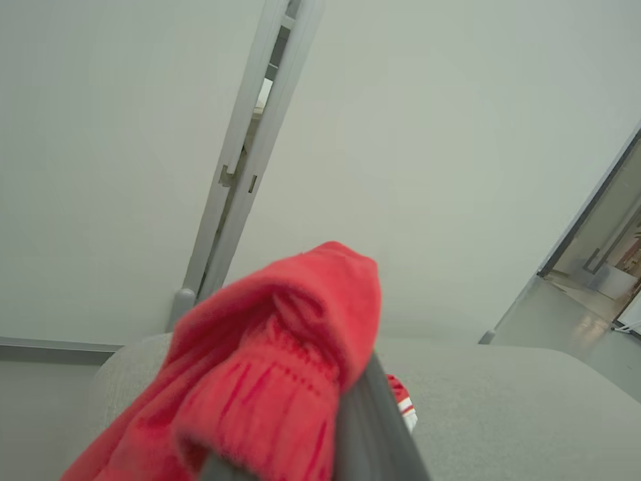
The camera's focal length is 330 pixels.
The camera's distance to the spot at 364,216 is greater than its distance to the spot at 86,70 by 0.267 meters.
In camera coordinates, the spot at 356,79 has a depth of 0.591 meters.
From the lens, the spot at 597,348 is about 2.087 meters away.
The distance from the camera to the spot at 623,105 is 0.838 meters.
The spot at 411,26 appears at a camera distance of 0.582 meters.
